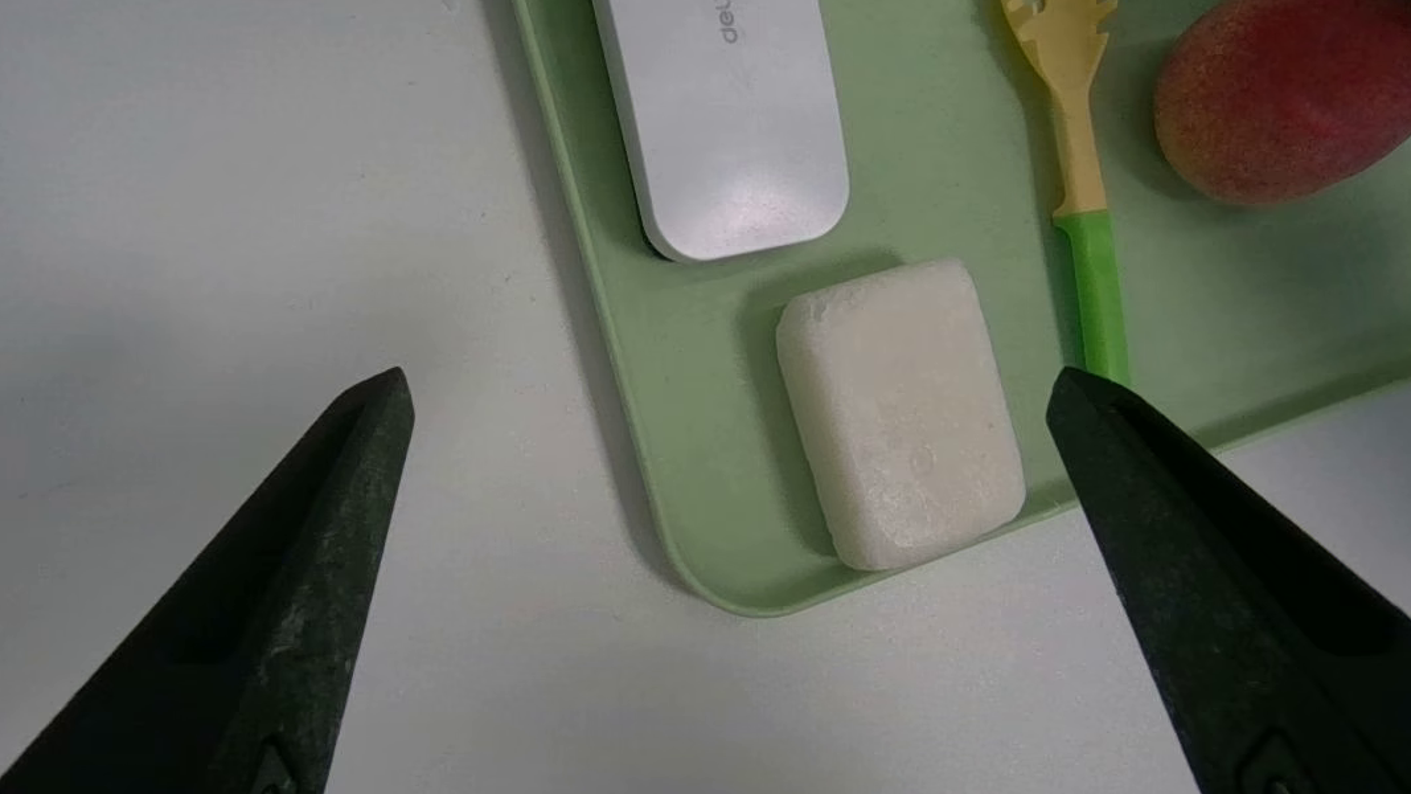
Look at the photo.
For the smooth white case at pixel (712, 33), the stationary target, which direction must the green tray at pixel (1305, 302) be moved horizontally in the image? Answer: left
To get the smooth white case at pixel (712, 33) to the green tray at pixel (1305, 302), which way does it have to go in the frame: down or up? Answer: down
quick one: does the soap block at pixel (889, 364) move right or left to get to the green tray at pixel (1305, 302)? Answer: right
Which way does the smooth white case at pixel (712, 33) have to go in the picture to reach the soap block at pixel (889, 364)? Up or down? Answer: down
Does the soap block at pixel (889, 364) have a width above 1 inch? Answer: yep
